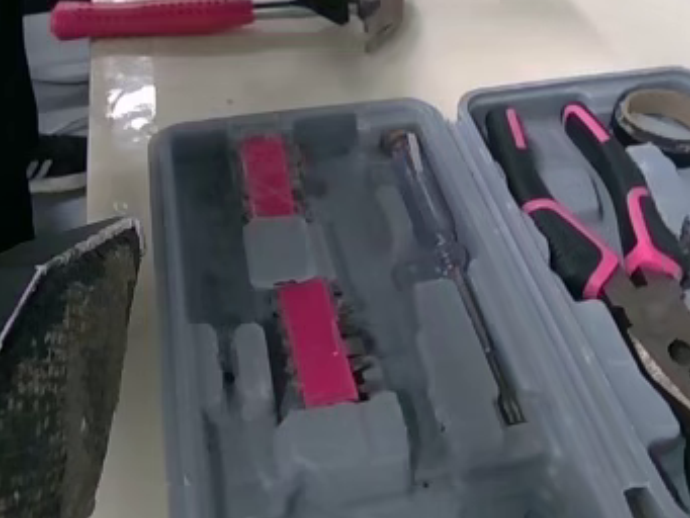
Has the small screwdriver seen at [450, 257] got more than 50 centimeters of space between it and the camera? No.
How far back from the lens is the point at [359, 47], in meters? That's 0.386 meters.
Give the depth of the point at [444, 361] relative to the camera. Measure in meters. About 0.252 meters.
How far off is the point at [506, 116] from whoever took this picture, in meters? It's 0.321 meters away.
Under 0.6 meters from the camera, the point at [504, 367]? Yes.
